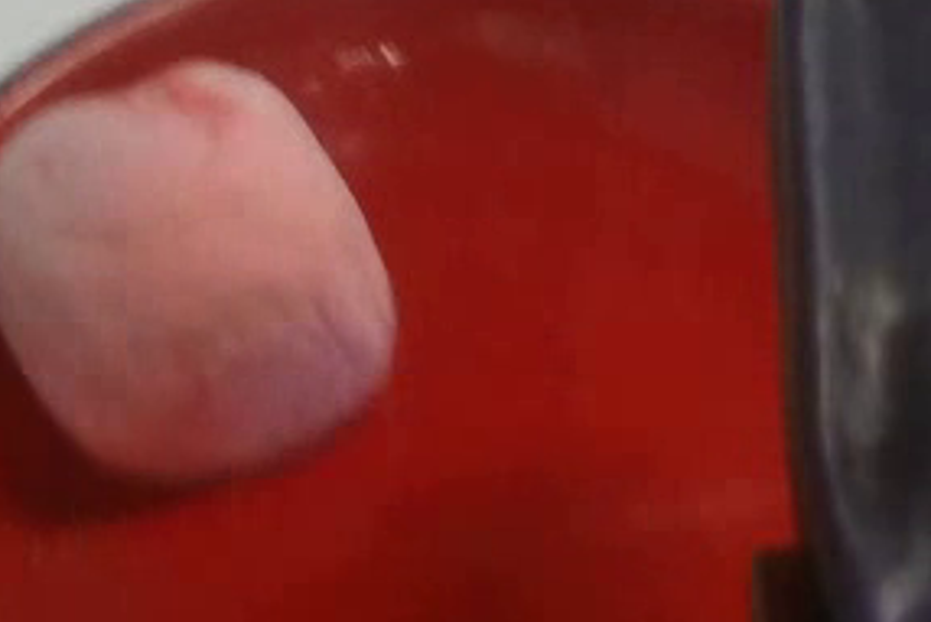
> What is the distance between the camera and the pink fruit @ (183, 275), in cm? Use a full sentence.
The pink fruit @ (183, 275) appears at a camera distance of 33.2 cm.
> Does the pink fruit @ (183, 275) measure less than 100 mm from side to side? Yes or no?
Yes
